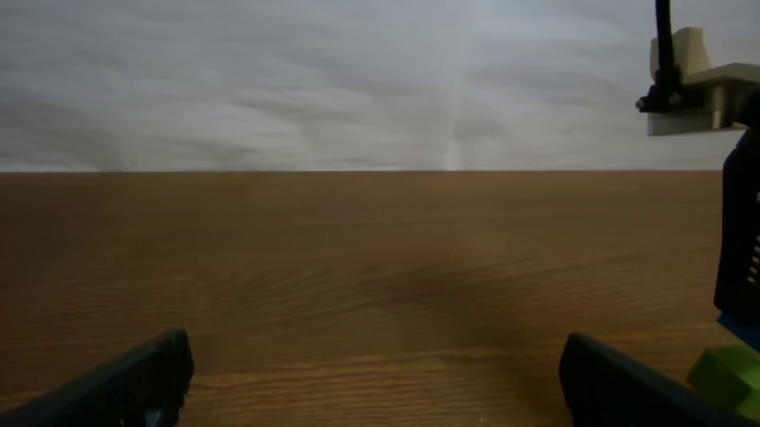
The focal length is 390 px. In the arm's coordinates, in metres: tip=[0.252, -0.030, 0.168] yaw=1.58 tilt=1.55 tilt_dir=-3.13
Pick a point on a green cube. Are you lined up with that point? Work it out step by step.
Green cube: pixel (730, 374)
Where the gripper would land if lowered straight down: below the image
Error right in the image ≈ 0.207 m
Error up in the image ≈ 0.095 m
Image right, in the arm's axes = (cos(yaw), sin(yaw)) = (cos(1.58), sin(1.58)) = (-0.009, 1.000)
Image up, in the arm's axes = (-sin(yaw), cos(yaw)) = (-1.000, -0.009)
Move = error right · image right + error up · image up = 0.207 · (-0.009, 1.000) + 0.095 · (-1.000, -0.009) = (-0.097, 0.206) m
New position = tip + move = (0.252, -0.030) + (-0.097, 0.206) = (0.155, 0.176) m
Distance to move = √((-0.097)² + 0.206²) = 0.228 m
Lined up (within 0.02 m)? 0.228 ≥ 0.02, so no
